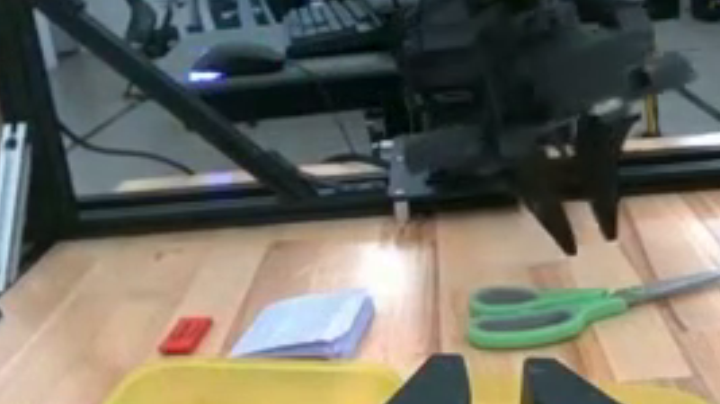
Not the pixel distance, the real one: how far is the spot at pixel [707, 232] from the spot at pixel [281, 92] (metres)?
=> 0.620 metres
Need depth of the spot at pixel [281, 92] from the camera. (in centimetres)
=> 113.7 centimetres
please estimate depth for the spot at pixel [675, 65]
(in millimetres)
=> 521 millimetres
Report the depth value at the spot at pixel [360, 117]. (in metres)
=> 1.149 metres
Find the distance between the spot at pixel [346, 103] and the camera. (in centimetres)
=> 113.7 centimetres
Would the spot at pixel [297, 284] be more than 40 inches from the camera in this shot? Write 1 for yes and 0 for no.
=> 0
